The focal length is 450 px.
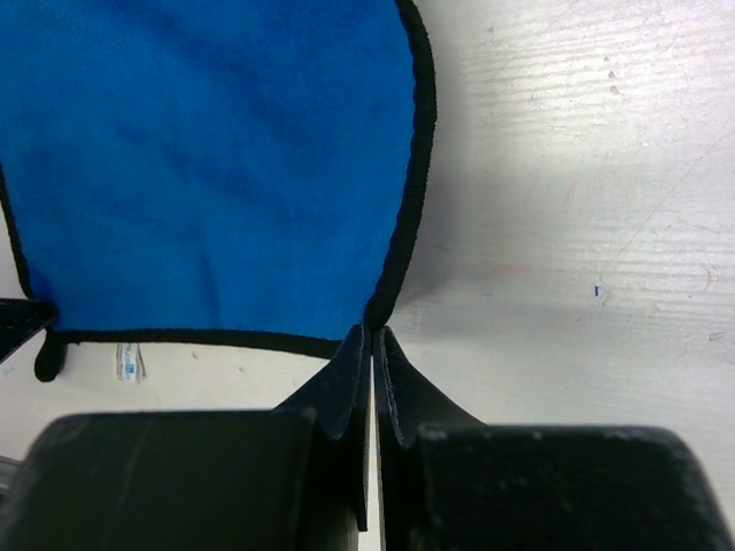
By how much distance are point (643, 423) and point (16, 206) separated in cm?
35.3

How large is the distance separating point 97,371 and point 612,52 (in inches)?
12.92

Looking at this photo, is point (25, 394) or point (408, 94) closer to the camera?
point (408, 94)

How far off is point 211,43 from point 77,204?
127 millimetres

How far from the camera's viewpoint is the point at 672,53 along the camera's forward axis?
0.145 metres

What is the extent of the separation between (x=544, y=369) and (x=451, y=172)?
9.0cm

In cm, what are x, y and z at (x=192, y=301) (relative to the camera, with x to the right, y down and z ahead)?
(-9.8, 1.0, 24.0)

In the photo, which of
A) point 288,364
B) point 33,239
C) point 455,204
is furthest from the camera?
point 33,239

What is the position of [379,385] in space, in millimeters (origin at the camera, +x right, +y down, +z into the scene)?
(1, 22, 96)

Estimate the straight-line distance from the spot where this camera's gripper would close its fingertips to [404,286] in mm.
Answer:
55

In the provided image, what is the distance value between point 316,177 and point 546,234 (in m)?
0.097

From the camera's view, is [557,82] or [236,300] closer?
[557,82]

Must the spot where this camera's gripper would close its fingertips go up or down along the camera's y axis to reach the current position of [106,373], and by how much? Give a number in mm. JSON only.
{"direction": "down", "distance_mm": 41}

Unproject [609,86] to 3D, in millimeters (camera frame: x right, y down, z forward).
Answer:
(80, -67, 153)

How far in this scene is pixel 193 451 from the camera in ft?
0.105

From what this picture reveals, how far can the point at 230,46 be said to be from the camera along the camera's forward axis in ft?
0.634

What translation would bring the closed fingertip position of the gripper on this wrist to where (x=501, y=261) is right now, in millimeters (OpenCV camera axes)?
(52, -27, 33)

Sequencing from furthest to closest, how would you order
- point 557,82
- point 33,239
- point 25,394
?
point 25,394, point 33,239, point 557,82

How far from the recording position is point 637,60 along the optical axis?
14.8 cm

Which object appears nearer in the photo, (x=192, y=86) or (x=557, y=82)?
(x=557, y=82)

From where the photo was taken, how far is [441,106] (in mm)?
174

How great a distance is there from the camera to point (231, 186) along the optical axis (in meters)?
0.212

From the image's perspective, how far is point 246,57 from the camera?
0.630ft

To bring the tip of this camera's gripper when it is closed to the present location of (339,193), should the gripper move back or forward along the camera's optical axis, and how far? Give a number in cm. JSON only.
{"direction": "forward", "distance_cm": 4.3}

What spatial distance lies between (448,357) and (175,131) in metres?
0.168

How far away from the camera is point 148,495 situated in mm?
30

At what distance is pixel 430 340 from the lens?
0.203 meters
